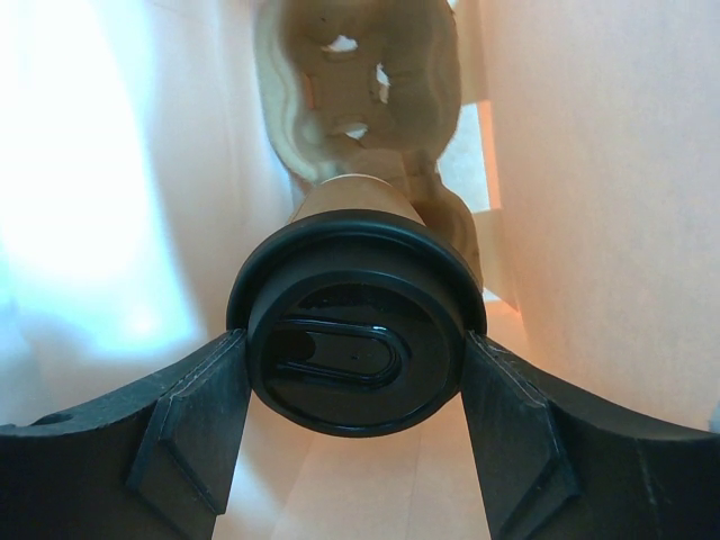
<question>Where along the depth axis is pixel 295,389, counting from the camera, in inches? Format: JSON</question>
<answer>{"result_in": 5.2}</answer>
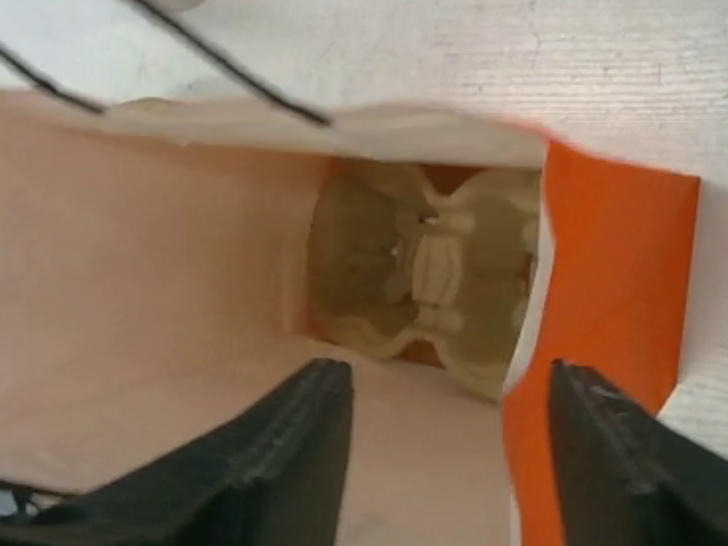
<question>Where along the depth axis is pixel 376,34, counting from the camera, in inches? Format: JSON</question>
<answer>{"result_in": 18.3}</answer>
